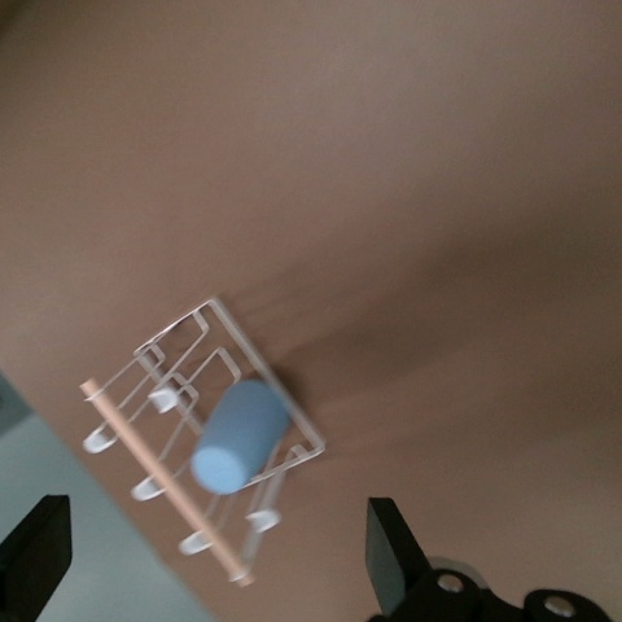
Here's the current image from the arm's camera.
Operator: Relative to my gripper, is the pale dowel at pixel x=157, y=472 on the left or the right? Answer in a sentence.
Robot: Aligning the TCP with the pale dowel at pixel x=157, y=472 requires a shift to the left.
Operator: Which of these is nearer to the robot's fingertips: the cup at pixel x=242, y=434 or the rack at pixel x=222, y=311? Answer in a sentence.
Robot: When the cup at pixel x=242, y=434 and the rack at pixel x=222, y=311 are compared by distance to the fingertips, the closer is the cup.
Operator: Along the line the hand is pointing, how far ahead of the fingertips does the pale dowel at pixel x=157, y=472 lie? Answer in a sentence.
Robot: Along the tool axis, the pale dowel at pixel x=157, y=472 sits beyond the tool tip by 281 mm.
